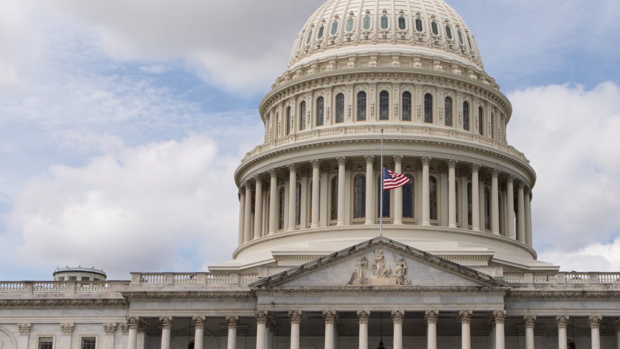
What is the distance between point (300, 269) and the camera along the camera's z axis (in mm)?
67554

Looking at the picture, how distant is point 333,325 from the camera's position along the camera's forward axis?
67383 millimetres

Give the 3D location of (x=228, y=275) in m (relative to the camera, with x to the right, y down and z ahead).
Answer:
(-4.99, 6.23, 71.76)

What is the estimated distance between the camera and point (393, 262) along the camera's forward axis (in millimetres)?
68094

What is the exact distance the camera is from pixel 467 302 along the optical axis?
67.3 metres

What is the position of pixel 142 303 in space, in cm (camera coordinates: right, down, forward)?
(-1020, 786, 7128)

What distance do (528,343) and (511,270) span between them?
9.75 meters

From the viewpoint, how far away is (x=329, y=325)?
67.3 m

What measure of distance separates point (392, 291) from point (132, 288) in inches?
640

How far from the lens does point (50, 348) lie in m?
74.1

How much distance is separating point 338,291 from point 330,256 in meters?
2.09

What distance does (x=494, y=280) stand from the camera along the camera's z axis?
66.9m

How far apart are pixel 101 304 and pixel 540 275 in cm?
2774

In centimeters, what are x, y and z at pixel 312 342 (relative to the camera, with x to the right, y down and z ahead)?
(17, 1077, 7372)

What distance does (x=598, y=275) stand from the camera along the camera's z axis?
70.3 m

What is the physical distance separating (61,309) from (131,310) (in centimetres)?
578

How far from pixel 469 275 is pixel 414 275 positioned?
10.8ft

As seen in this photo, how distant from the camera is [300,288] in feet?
223
